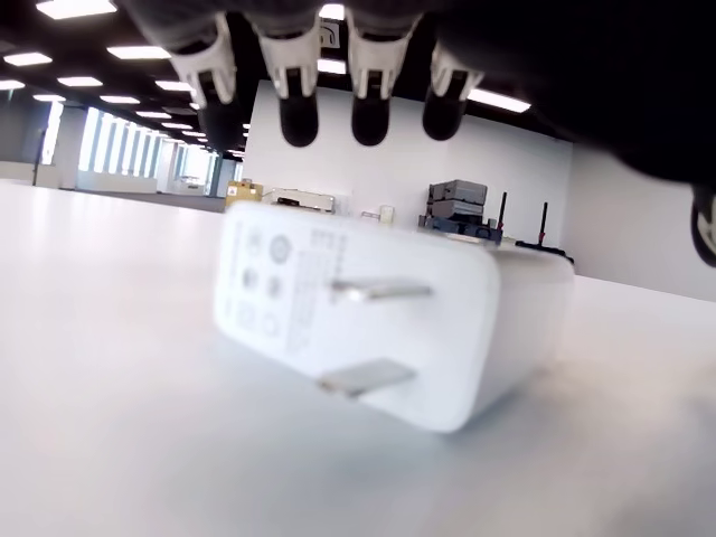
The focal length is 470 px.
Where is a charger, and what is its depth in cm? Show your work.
Pixel: (382, 322)
Edge pixels: (372, 406), (402, 229)
Span in the image = √((402 - 372)² + (406 - 229)²) = 180 px
Physical span ≈ 2.8 cm
Distance from the camera = focal length × physical span / span in the image = 470 × 2.8 / 180 = 7.3 cm
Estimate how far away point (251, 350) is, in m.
0.094
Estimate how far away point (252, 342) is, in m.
0.089
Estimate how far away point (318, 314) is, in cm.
7.8
